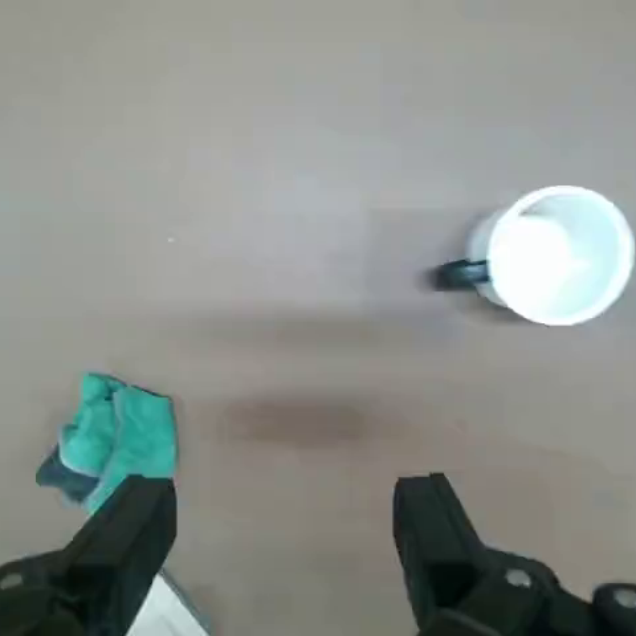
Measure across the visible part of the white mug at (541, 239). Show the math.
Actual size ~ 9.2 cm
Endpoints: (516, 315), (560, 185)
Size in the image = sqrt((560 - 516)**2 + (315 - 185)**2) = 137 px
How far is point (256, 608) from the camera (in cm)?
48.9
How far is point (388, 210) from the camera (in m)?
0.441
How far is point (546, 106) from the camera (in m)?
0.428
